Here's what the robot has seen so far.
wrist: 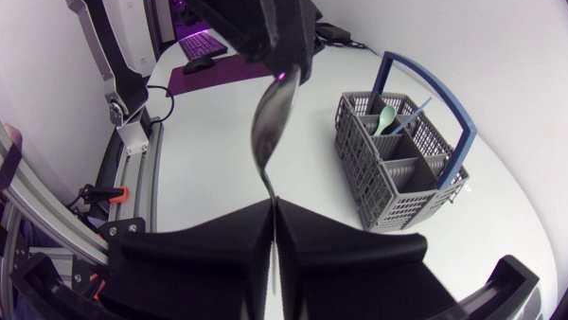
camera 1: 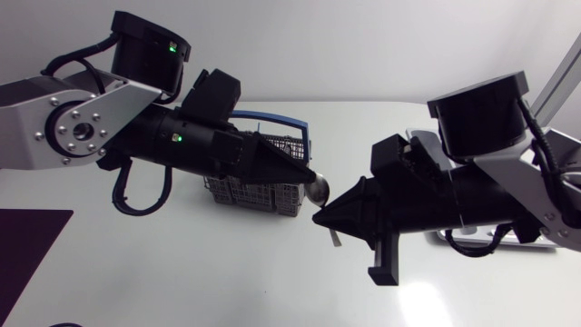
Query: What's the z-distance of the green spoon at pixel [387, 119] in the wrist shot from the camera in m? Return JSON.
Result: {"answer_m": 0.317}
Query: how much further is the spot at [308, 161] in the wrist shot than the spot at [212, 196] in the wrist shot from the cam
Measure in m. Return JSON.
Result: {"answer_m": 0.057}
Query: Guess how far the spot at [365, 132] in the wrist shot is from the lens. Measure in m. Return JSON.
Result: {"answer_m": 0.281}
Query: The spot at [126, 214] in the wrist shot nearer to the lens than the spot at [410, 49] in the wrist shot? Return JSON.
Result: {"answer": true}
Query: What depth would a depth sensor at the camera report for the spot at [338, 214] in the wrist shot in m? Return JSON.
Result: {"answer_m": 0.331}
